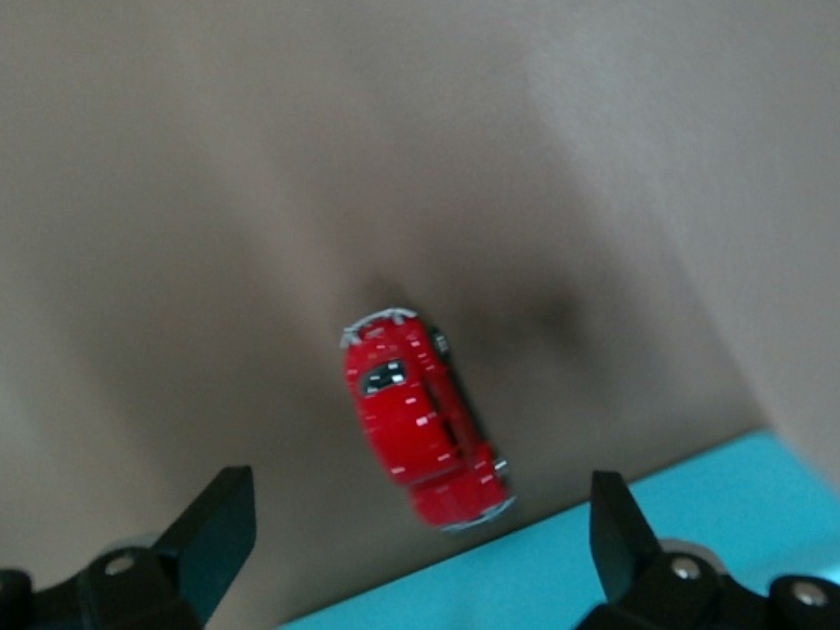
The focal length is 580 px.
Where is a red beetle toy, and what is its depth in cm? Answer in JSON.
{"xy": [421, 421], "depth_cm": 24.4}
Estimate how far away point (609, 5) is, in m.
0.23
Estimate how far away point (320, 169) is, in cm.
26.6
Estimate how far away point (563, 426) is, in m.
0.28
